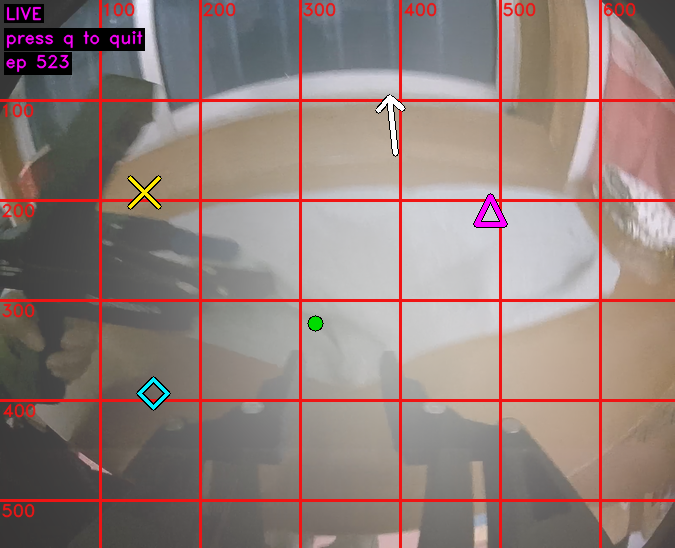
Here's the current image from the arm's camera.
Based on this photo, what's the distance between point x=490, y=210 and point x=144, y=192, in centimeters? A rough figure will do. 60 cm
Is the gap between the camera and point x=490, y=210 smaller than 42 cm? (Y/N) Y
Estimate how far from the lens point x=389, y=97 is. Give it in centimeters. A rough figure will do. 38 cm
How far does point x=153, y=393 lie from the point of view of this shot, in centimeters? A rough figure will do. 16 cm
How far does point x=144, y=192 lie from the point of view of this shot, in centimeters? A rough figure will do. 39 cm
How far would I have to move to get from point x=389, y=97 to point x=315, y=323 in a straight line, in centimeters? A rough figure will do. 45 cm
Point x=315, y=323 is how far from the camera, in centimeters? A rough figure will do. 19 cm
